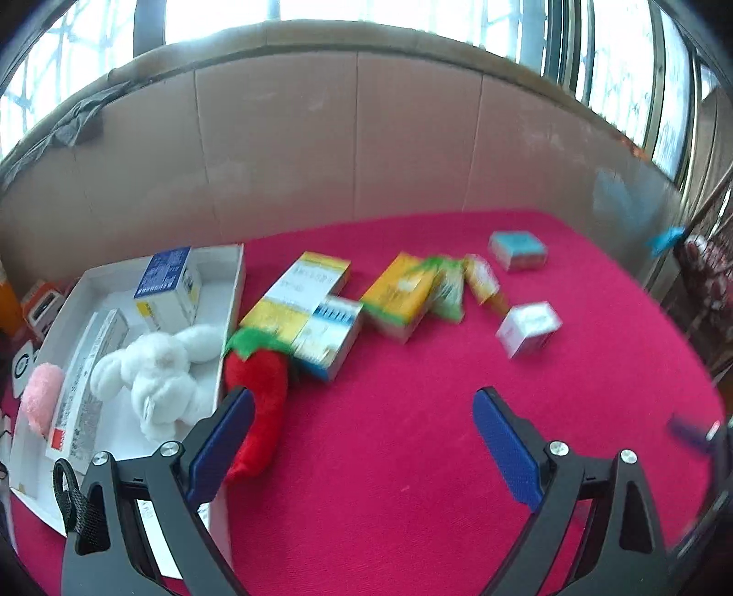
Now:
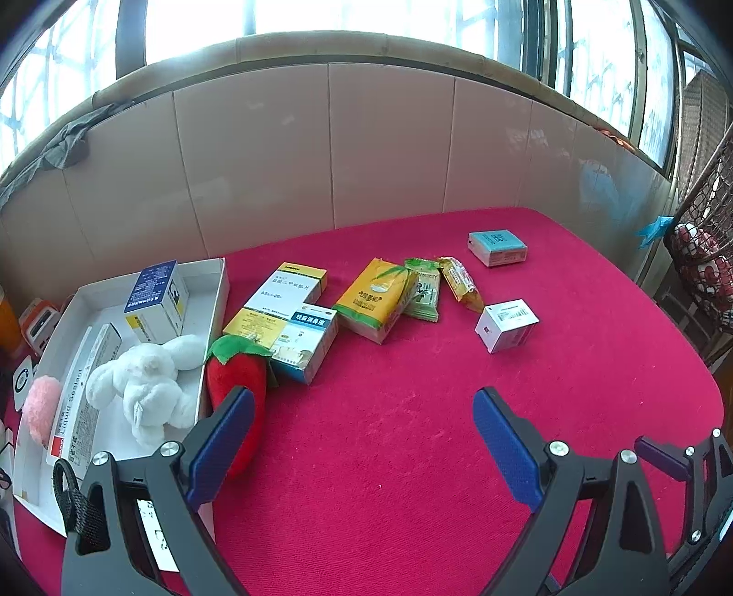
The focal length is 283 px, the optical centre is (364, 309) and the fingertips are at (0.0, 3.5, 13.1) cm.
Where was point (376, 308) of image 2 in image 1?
[402, 306]
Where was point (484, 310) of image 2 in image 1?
[508, 313]
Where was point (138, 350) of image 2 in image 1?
[148, 339]
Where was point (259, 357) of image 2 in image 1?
[281, 353]
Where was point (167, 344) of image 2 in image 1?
[180, 334]
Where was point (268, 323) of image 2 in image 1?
[289, 318]
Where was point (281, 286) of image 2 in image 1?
[303, 278]
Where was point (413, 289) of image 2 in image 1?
[440, 288]
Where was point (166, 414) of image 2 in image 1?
[179, 410]
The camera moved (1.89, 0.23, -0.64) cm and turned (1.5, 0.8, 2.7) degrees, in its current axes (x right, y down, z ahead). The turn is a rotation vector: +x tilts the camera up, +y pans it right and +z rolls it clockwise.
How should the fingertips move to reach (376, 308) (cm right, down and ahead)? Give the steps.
Same point in image 1: (402, 306)
Lens distortion: small
With the camera's turn undone = (402, 306) rotated by (-1.5, -0.8, -2.7) degrees = (398, 312)
Parallax in x = 398 - 376 = 22 px
Pixels from centre = 398 - 364 = 34 px
Depth = (focal length * move right - pixels from centre * move ahead) / parallax = (283 * 1.89 - 34 * (-0.64)) / 22 = (534.87 - (-21.76)) / 22 = 556.63 / 22 = 25.3 cm
Right of the camera = (x - centre x) * depth / focal length = (376 - 364) * 25.3 / 283 = 1.1 cm
Down from the camera = (y - centre y) * depth / focal length = (308 - 309) * 25.3 / 283 = -0.1 cm
Offset = (right, down, depth) - fingertips = (1.1, -0.1, 25.3) - (0.0, 3.5, 13.1) = (1.1, -3.6, 12.2) cm
Between the fingers? no
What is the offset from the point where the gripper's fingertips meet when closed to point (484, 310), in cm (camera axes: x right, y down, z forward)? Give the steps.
Same point in image 1: (508, 313)
Lens distortion: too large to triangulate
Depth: about 24.6 cm
Right of the camera: about 11.2 cm
Down from the camera: about 0.1 cm
Offset = (right, down, depth) - fingertips = (11.2, 0.1, 24.6) - (0.0, 3.5, 13.1) = (11.2, -3.4, 11.5) cm
Between the fingers? no
